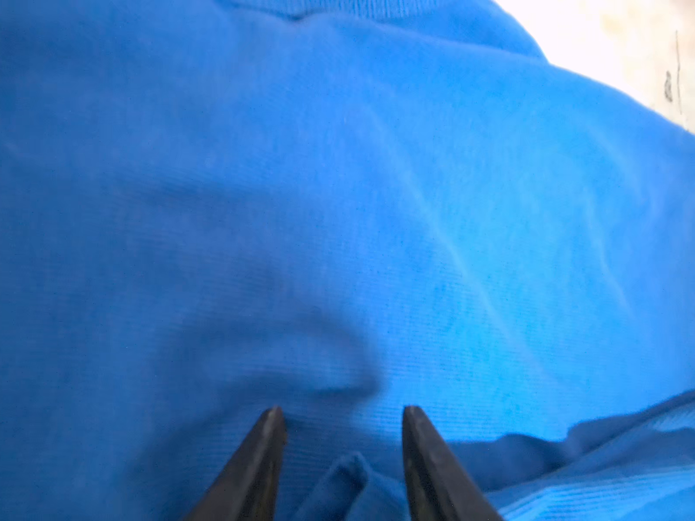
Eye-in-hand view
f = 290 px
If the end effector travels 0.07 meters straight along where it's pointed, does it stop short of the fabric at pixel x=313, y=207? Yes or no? No.
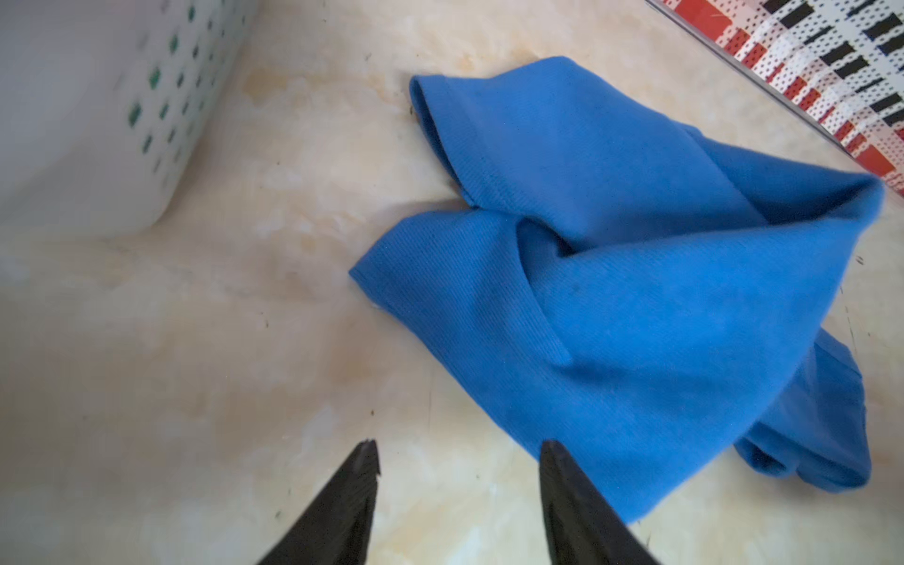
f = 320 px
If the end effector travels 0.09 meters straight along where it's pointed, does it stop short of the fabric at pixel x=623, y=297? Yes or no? No.
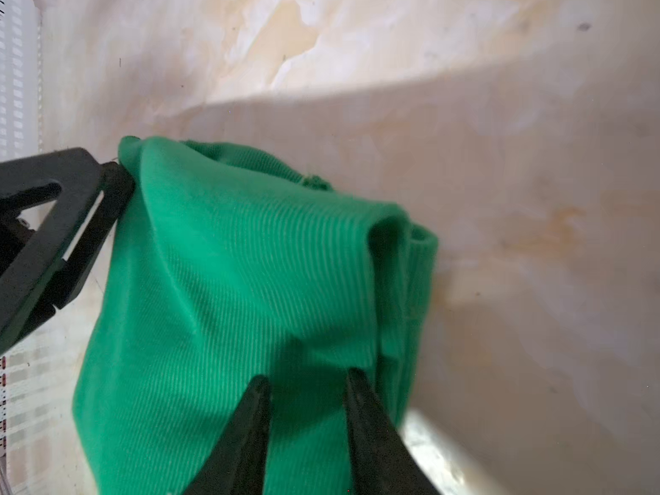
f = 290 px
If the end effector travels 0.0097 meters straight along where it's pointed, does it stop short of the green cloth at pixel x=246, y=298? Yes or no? Yes.
